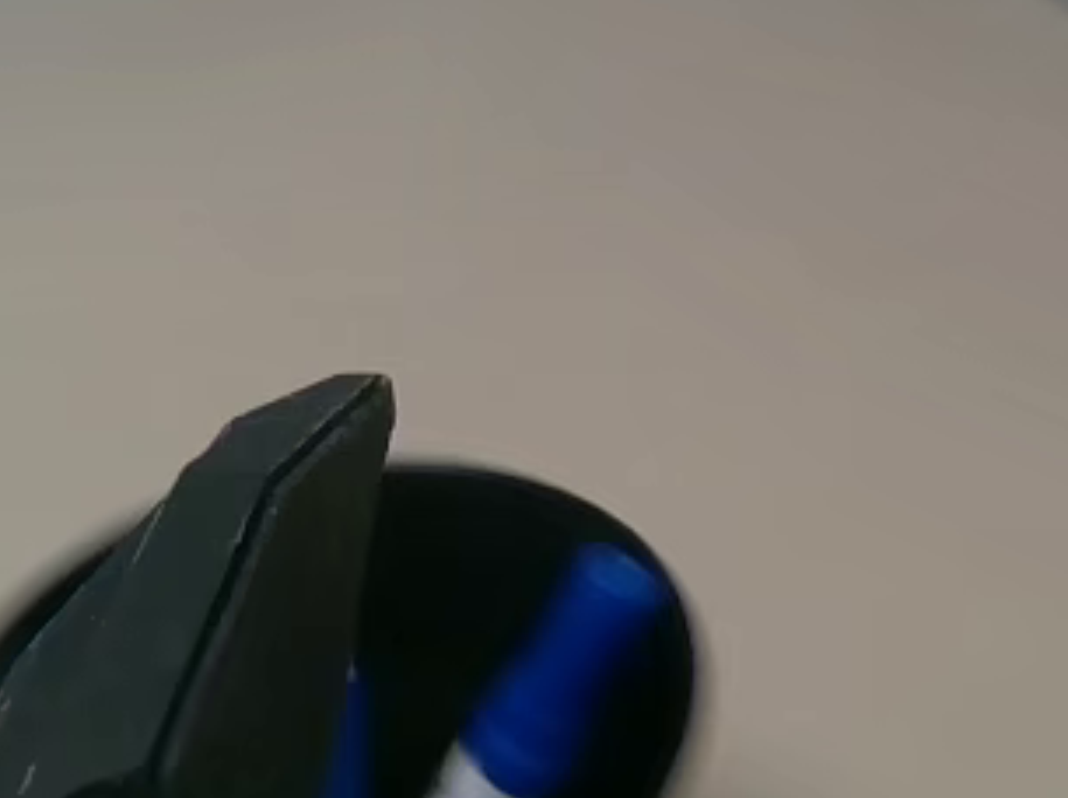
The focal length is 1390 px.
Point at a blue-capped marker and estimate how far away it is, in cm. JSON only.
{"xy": [523, 747], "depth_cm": 16.2}
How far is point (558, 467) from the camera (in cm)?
38.6
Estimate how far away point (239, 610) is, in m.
0.088
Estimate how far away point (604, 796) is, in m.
0.163
